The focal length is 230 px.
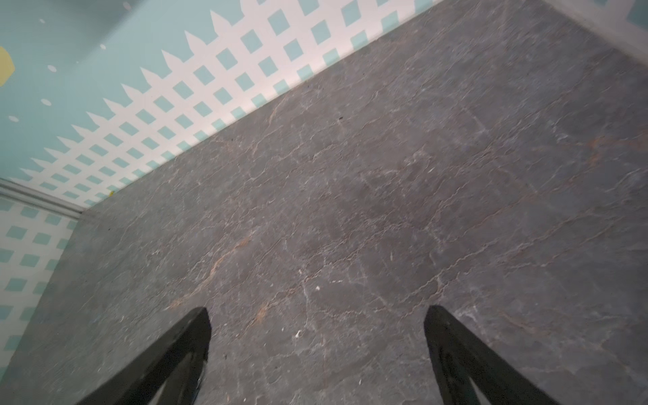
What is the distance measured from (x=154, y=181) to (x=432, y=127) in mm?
608

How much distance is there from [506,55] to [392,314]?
0.309 m

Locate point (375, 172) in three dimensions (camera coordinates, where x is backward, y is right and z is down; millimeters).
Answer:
(-283, 70, -25)

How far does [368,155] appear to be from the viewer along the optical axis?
29.9 cm

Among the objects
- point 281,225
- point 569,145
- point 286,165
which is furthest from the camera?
point 286,165

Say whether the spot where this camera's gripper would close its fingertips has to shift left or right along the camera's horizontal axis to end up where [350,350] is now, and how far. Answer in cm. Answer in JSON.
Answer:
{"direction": "right", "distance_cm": 3.0}

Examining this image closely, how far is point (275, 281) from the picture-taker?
27.9 centimetres

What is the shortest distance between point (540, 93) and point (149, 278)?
0.597 meters

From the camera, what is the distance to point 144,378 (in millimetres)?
62

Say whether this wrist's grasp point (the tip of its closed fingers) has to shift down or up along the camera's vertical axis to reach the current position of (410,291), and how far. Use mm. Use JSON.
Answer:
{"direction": "down", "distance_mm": 34}

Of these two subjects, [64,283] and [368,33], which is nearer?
[368,33]

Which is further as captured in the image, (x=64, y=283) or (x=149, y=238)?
(x=64, y=283)

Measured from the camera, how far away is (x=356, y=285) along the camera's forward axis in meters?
0.234

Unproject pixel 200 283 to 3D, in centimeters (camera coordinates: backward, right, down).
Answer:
(-33.4, -17.4, 12.4)

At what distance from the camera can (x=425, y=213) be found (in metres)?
0.234

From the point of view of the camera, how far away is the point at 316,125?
372mm

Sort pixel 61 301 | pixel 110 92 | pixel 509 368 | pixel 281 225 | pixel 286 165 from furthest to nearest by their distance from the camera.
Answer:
pixel 61 301 > pixel 110 92 > pixel 286 165 > pixel 281 225 > pixel 509 368

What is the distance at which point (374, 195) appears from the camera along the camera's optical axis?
0.269m

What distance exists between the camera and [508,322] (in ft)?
0.564

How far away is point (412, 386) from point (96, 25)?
0.638m

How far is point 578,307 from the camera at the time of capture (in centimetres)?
15.9

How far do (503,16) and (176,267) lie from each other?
0.589m

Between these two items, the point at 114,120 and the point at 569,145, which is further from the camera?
the point at 114,120

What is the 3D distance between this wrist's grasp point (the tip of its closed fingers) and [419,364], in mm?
147

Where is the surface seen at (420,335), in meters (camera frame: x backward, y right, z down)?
(-0.193, 0.087, 0.113)

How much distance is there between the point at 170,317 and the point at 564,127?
0.515 meters

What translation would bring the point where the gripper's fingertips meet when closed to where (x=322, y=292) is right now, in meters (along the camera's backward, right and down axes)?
(-0.153, 0.005, 0.050)
